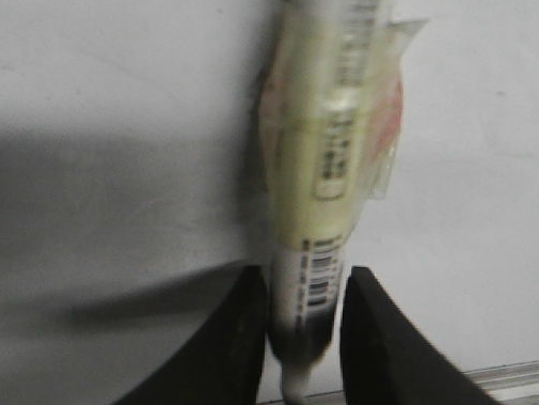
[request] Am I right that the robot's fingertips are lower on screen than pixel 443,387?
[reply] no
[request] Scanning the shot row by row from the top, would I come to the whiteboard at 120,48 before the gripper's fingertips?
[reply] yes
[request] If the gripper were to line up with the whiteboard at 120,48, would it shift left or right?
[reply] left
